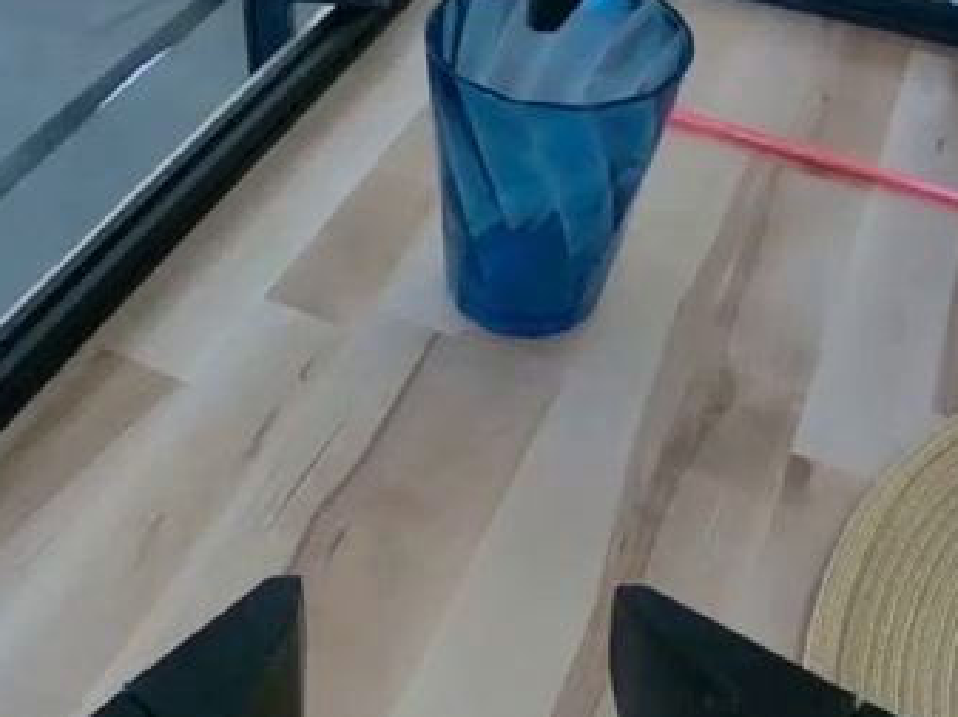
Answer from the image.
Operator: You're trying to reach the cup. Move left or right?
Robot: Right.
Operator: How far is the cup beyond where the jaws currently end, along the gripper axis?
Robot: Approximately 22.9 centimetres.
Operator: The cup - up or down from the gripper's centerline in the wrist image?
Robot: Up.
